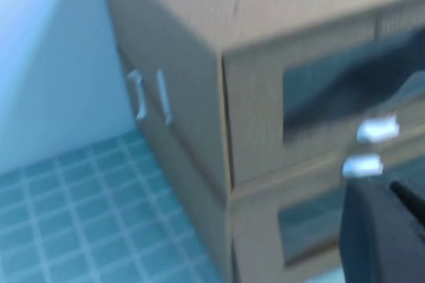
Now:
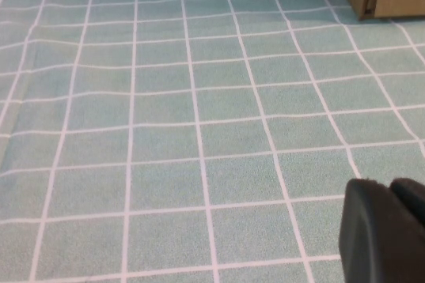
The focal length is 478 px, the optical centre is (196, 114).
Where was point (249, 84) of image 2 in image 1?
out of view
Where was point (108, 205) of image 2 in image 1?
out of view
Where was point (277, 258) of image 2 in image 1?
out of view
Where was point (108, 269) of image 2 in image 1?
out of view
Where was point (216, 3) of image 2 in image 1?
out of view
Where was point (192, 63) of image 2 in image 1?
out of view
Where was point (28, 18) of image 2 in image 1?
out of view
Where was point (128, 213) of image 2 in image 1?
out of view
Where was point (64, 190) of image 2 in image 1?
out of view
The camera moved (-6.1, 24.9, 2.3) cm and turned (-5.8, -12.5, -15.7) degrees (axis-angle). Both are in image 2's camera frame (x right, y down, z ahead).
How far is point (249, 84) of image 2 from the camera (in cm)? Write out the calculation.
Match in image 1: out of view, so can't triangulate
Depth by eye: about 38.4 cm
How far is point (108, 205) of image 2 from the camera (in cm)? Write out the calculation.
Match in image 1: out of view, so can't triangulate
Depth by eye: about 29.1 cm
